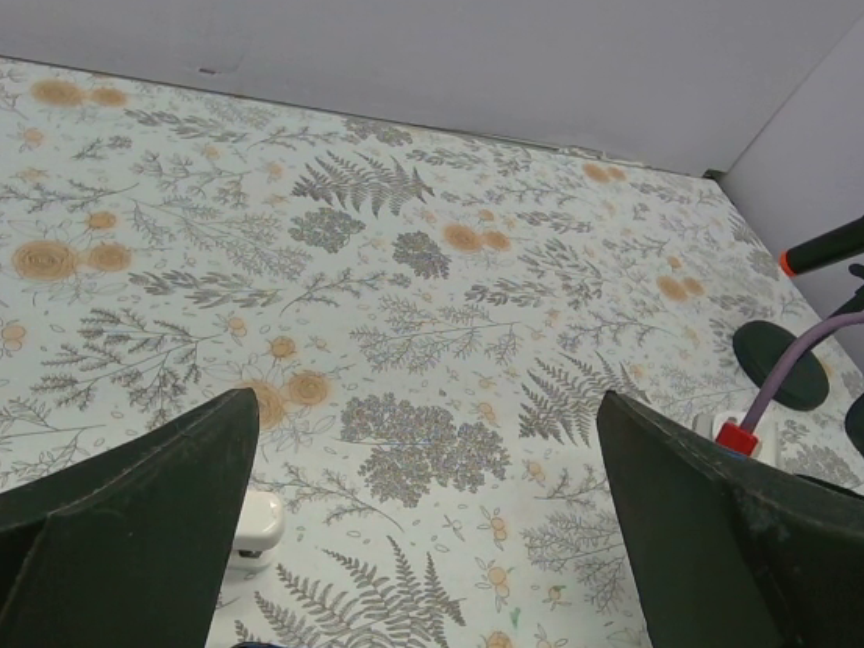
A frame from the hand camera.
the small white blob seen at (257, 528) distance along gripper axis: 42 millimetres
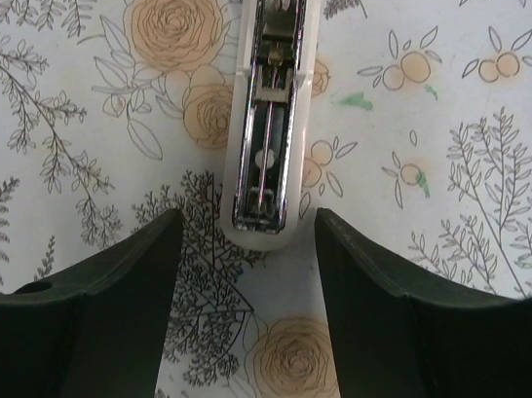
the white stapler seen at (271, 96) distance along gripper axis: 20 millimetres
